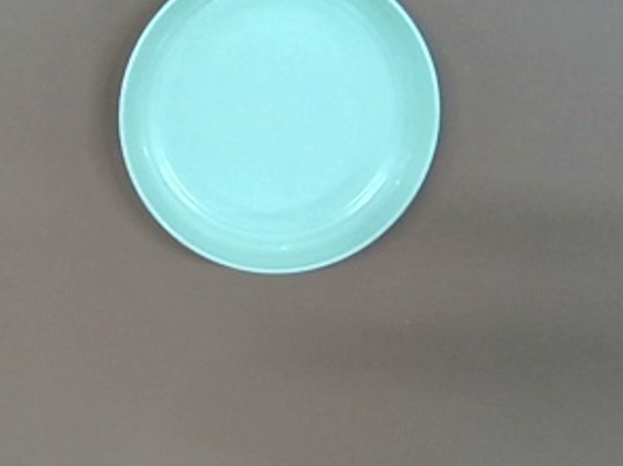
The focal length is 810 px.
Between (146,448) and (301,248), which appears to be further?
(146,448)

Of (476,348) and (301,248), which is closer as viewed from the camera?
(301,248)

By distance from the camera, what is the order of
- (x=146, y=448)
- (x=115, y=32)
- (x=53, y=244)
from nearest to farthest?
1. (x=115, y=32)
2. (x=53, y=244)
3. (x=146, y=448)

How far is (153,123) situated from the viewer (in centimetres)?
50.9

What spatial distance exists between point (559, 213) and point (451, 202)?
0.242 feet

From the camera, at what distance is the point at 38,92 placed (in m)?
0.505

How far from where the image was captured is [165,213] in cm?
51.6

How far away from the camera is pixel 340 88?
52.2 cm

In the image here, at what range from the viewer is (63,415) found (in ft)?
1.885

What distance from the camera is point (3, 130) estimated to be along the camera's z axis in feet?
1.670

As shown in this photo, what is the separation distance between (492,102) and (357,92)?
0.089 m

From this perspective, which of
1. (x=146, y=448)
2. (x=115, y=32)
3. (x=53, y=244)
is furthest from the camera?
(x=146, y=448)

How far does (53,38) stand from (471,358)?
363 millimetres

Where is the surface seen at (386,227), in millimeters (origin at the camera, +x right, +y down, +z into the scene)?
(46, -3, 529)

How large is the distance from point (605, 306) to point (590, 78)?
161 mm

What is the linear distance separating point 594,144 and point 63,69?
350 millimetres

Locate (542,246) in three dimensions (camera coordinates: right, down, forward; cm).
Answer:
(15.5, 0.9, 57.4)

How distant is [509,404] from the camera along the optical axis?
1.995ft

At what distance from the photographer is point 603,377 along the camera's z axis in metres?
0.609

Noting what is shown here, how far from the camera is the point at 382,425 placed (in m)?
0.603

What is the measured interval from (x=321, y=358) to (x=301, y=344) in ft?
0.062

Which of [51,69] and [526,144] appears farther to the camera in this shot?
[526,144]

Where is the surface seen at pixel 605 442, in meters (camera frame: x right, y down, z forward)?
(0.214, 0.155, 0.626)
